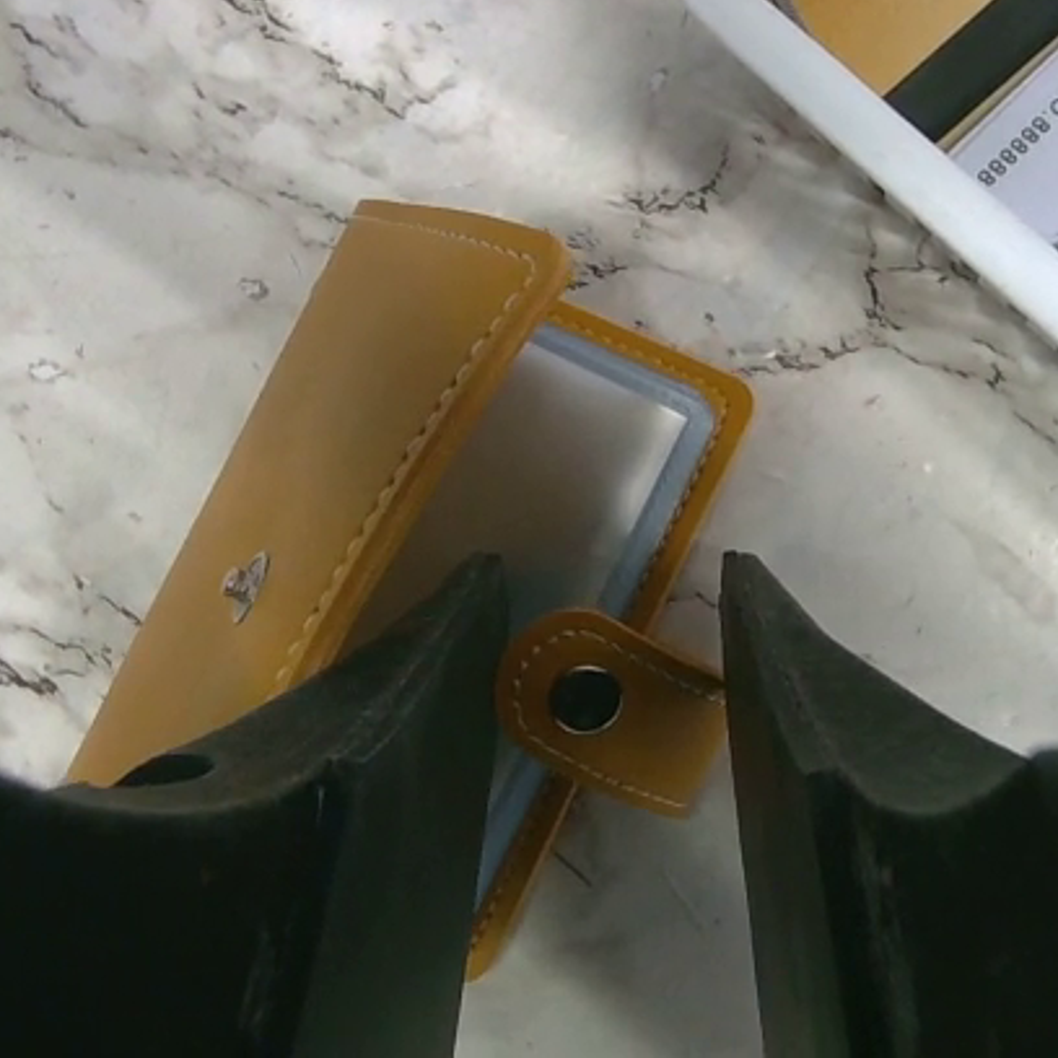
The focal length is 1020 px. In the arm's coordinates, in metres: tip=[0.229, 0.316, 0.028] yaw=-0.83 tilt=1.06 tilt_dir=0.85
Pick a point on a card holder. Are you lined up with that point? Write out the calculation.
Card holder: pixel (444, 416)
Spot straight below the gripper: (615, 576)
Gap right in the picture ≈ -0.006 m
Gap up in the picture ≈ 0.013 m
Picture right, in the arm's axes = (cos(yaw), sin(yaw)) = (cos(-0.83), sin(-0.83)) = (0.675, -0.738)
Picture up, in the arm's axes = (-sin(yaw), cos(yaw)) = (0.738, 0.675)
Move = gap right * picture right + gap up * picture up = -0.006 * (0.675, -0.738) + 0.013 * (0.738, 0.675) = (0.006, 0.013) m
Target = tip + move = (0.229, 0.316) + (0.006, 0.013) = (0.235, 0.329) m
Length of the move = sqrt(0.006^2 + 0.013^2) = 0.014 m
Lined up (within 0.02 m)? 0.014 < 0.02, so yes
